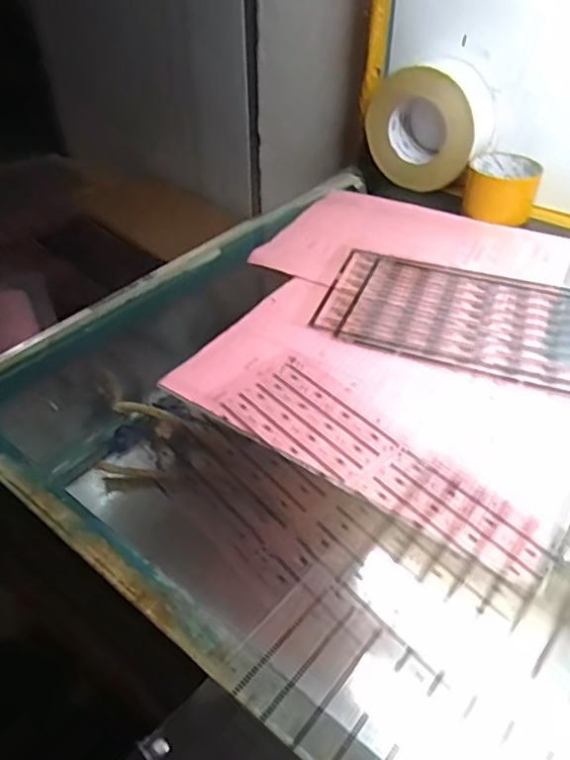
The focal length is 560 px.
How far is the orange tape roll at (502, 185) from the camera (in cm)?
66.0
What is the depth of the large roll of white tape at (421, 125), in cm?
68.8
